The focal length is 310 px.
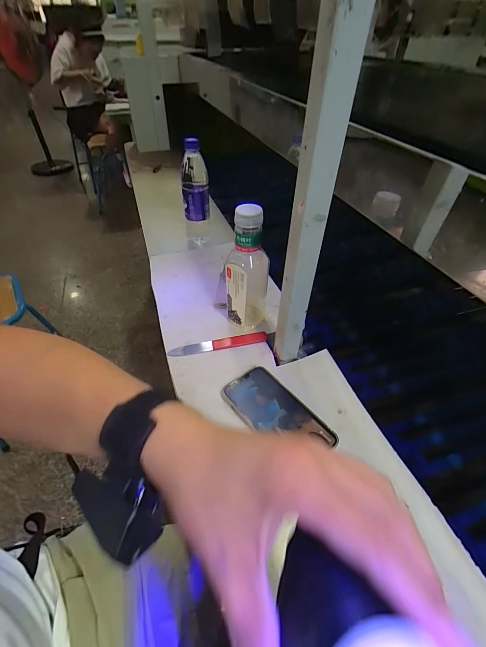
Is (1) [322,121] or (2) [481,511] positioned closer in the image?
(1) [322,121]

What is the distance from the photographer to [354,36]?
0.250 meters

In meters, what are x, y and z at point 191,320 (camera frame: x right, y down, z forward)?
(-0.097, -0.004, 0.583)

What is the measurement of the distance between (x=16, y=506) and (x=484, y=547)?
124.5cm

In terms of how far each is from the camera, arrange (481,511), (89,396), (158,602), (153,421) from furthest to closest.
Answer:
(481,511)
(158,602)
(89,396)
(153,421)

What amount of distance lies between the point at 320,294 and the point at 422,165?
0.419 metres

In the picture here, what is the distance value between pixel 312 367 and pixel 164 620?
0.377 meters

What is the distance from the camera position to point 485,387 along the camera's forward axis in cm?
55.9

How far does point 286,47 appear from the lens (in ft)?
2.398

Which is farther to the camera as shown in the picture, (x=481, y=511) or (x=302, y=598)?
(x=481, y=511)

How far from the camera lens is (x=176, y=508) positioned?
165 mm

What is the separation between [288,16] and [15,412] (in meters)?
0.824

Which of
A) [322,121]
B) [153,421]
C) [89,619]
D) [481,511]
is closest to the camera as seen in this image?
[153,421]

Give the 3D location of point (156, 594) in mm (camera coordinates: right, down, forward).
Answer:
(-109, 342, 373)

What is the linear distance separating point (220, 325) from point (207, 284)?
128mm

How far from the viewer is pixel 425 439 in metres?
0.494

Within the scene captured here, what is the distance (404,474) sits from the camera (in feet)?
1.233

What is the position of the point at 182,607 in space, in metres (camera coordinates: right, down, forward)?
(-0.078, 0.363, 0.379)

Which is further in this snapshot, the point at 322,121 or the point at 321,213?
the point at 321,213

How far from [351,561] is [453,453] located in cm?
46.5

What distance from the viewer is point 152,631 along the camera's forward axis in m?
0.349

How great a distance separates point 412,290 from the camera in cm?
71.0

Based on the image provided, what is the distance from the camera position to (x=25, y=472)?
105.7 cm
